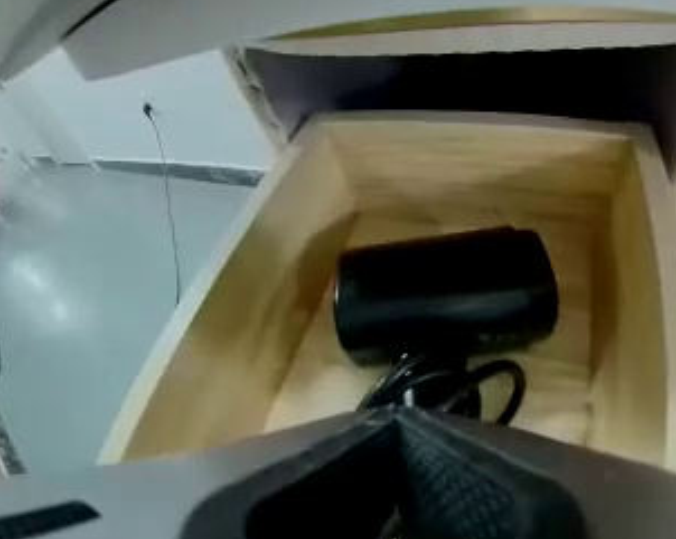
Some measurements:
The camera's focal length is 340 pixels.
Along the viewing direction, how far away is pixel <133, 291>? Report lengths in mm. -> Depth: 1226 mm.
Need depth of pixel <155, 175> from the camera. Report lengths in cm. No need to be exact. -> Depth: 159 cm.
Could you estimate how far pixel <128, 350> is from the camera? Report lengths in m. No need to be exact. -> Its depth is about 1.09 m.
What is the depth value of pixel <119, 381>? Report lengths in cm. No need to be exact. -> 103 cm, roughly.
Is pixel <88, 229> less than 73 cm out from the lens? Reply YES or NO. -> NO.
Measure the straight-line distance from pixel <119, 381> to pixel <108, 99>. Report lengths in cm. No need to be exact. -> Roughly 113 cm in a straight line.
